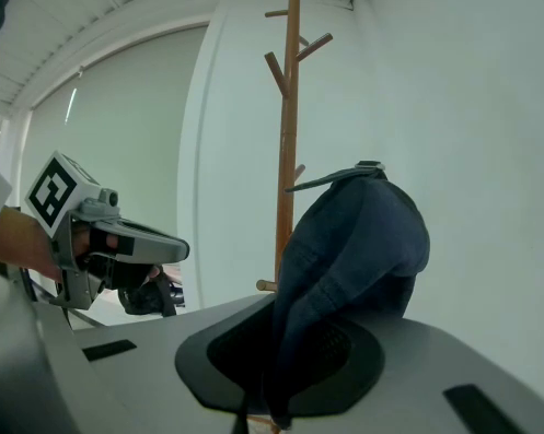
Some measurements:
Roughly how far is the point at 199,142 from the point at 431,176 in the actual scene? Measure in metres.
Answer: 1.056
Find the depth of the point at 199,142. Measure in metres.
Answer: 0.773
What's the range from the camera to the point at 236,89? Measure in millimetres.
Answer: 732
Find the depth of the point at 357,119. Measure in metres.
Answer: 0.700
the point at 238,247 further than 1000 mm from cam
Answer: nope
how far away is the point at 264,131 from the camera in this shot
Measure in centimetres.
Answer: 74.7
